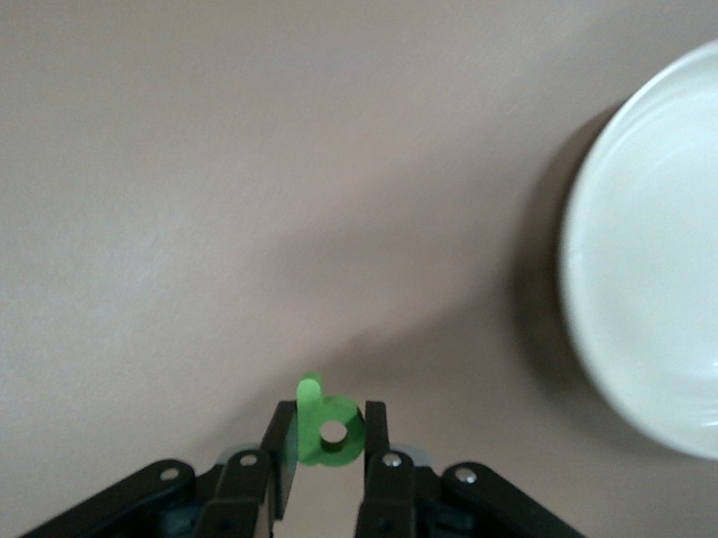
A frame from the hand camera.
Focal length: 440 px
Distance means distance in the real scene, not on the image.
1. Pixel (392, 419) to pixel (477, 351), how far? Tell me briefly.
Going straight from pixel (392, 419) to pixel (477, 351) covers 0.055m.
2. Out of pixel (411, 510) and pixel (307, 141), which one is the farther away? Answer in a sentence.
Between pixel (411, 510) and pixel (307, 141), the greater distance from the camera belongs to pixel (307, 141).
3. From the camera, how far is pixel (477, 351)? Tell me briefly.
The distance between the lens and pixel (477, 351) is 0.218m.
